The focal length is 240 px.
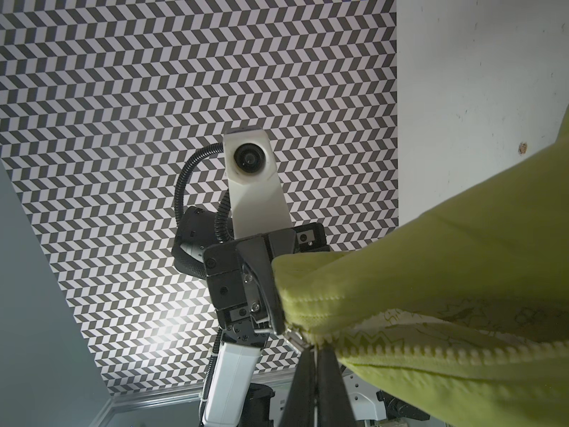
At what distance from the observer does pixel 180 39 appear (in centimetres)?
53.7

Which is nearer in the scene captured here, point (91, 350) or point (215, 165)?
point (215, 165)

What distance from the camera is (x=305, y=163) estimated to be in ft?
2.017

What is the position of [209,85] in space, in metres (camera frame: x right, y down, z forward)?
(-0.167, -0.271, 0.563)

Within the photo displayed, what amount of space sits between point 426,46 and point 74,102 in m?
0.735

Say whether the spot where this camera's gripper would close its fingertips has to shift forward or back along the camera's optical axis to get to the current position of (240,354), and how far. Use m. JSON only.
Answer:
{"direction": "forward", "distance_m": 0.165}

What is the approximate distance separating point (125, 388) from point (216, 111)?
88.1 centimetres

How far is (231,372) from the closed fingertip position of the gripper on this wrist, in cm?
21.9

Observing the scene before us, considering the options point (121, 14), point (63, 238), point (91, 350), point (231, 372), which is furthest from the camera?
point (91, 350)

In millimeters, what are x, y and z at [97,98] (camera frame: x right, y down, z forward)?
(-414, -241, 576)

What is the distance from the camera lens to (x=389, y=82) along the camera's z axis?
1.813 feet

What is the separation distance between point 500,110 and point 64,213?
2.967 feet

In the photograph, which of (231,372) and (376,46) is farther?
(376,46)

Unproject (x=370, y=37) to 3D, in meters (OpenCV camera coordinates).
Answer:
(0.195, -0.370, 0.529)

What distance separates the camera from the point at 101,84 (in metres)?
0.568

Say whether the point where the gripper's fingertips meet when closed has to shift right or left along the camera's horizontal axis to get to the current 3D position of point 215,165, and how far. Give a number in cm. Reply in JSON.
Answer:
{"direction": "left", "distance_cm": 17.3}

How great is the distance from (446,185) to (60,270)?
0.961 meters

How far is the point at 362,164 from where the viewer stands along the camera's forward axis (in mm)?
612

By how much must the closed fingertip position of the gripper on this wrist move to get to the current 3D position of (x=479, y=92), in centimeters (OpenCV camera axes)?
(24.2, -19.7, 19.5)

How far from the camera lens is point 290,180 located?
62.7cm

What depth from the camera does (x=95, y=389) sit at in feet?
2.572

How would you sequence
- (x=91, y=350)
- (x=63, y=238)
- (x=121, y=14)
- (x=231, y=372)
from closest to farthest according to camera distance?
(x=231, y=372)
(x=121, y=14)
(x=63, y=238)
(x=91, y=350)

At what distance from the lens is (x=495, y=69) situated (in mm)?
259

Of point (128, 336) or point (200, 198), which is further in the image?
point (128, 336)

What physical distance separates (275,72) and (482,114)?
1.382 feet

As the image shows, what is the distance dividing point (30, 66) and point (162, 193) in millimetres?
347

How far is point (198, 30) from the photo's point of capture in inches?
20.92
